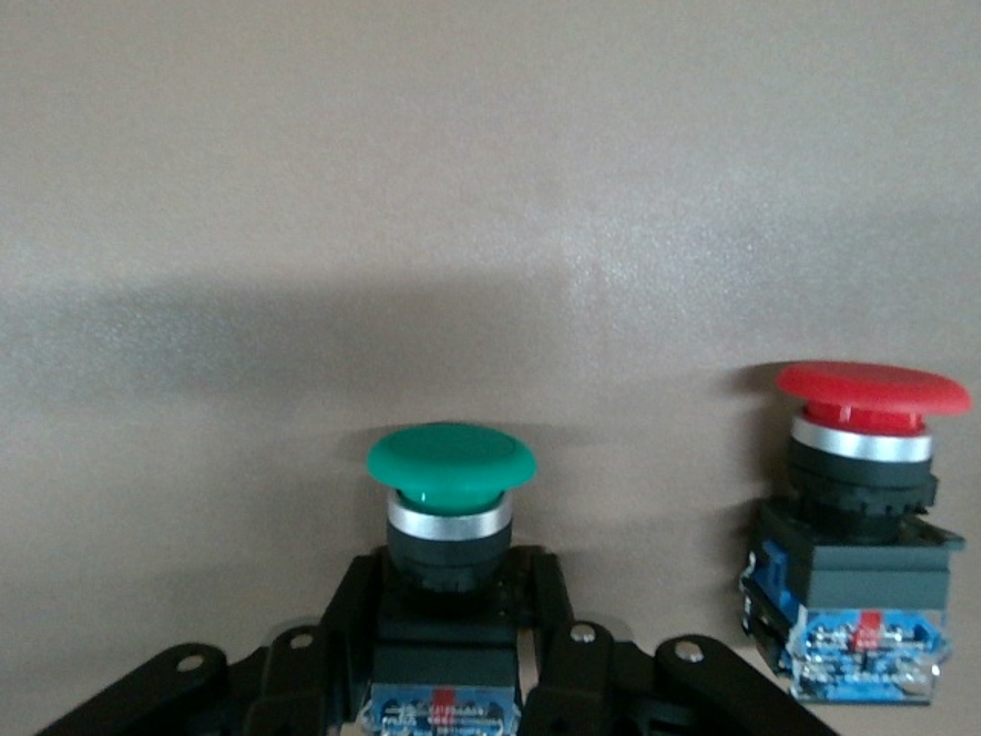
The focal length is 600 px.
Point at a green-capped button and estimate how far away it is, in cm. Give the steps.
Location: (451, 468)
Edge pixels: (368, 469), (535, 469)
Size in the image = 535 - 368 = 167 px
Real size: about 3.6 cm
Depth = focal length * real size / size in the image = 600 * 3.6 / 167 = 12.9 cm
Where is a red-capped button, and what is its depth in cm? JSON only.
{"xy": [853, 397], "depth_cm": 12.5}
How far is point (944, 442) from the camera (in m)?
0.159
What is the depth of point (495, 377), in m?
0.153
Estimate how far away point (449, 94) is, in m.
0.144
